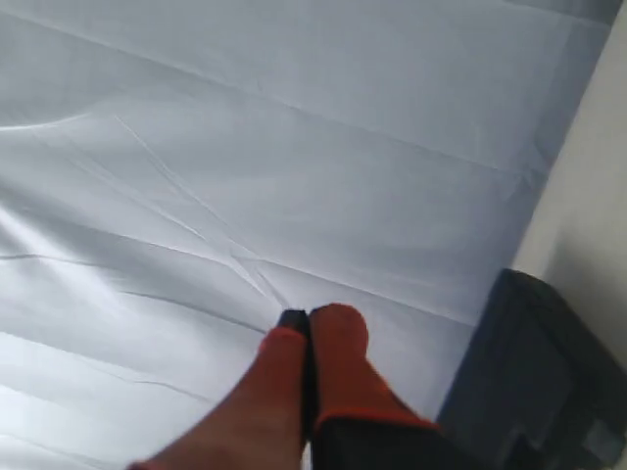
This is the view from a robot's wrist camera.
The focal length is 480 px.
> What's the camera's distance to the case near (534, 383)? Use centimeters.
Around 41.8 centimeters.
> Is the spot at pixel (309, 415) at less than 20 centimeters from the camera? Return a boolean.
True
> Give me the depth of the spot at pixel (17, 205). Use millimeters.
It's roughly 760 millimeters from the lens.
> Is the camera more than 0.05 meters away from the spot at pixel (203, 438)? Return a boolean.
True
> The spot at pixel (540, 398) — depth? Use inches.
Close to 15.8 inches.
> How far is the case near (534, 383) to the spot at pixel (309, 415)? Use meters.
Approximately 0.383 meters.
